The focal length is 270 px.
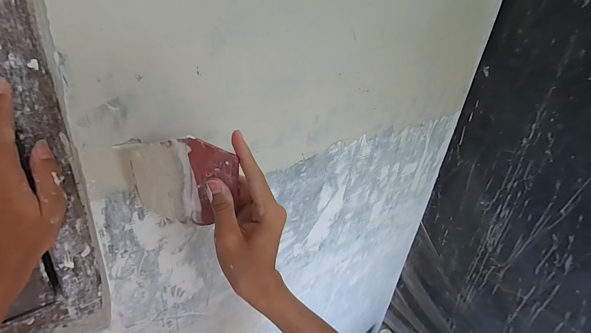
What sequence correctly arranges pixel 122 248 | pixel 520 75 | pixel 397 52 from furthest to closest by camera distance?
pixel 520 75
pixel 397 52
pixel 122 248

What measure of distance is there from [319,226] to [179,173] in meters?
0.343

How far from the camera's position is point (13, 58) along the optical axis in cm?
21.2

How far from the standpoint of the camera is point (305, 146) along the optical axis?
42.3 cm

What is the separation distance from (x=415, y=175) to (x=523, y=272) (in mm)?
495

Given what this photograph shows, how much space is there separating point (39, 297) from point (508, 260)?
1118 mm

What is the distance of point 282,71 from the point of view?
0.347 meters

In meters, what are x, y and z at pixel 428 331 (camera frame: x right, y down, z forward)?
(0.618, 0.768, 1.274)

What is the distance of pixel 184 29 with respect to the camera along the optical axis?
0.834 ft

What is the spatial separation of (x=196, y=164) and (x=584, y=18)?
0.846 m

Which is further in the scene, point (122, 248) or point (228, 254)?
point (122, 248)

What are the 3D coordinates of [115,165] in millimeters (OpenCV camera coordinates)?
(-171, -1, 260)

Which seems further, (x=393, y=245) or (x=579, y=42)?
(x=393, y=245)

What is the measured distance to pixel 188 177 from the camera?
253 millimetres

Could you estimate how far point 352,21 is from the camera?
38.7 cm

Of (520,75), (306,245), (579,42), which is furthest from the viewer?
(520,75)

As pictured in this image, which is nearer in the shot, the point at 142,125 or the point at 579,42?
the point at 142,125

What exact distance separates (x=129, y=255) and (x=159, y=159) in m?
0.138

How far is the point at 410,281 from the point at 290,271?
3.173 feet

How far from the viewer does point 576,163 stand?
0.640m

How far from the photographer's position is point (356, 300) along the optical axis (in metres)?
0.832

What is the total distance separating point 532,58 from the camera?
0.667 meters

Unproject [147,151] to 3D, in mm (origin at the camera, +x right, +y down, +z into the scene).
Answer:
(-127, -13, 236)
